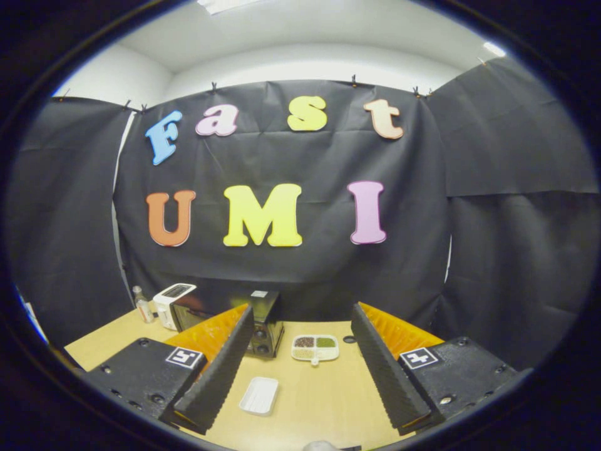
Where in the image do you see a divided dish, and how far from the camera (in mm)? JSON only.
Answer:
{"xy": [315, 348], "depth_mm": 540}

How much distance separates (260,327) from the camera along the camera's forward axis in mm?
461

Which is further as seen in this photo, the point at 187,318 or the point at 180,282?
the point at 180,282

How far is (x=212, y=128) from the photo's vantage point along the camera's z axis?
0.848 m

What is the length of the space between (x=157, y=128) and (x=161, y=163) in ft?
1.024

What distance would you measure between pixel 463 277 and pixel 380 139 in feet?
2.800

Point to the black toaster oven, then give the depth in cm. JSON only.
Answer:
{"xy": [263, 326], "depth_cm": 46.1}

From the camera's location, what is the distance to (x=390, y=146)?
821mm

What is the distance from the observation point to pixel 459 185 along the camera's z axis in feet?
2.333

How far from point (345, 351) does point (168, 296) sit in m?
0.683

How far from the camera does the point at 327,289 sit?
0.831 m

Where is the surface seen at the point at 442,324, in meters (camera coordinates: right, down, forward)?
(0.746, 0.598, 0.733)

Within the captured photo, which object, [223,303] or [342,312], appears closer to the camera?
[223,303]

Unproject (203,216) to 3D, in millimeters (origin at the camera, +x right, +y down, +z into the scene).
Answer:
(-451, -50, 863)

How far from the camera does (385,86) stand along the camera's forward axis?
0.809 metres

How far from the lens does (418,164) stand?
0.812 m

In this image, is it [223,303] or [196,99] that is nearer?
[223,303]

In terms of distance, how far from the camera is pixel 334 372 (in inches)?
16.59

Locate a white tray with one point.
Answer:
[259,395]

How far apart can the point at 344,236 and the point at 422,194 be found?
44.7 centimetres
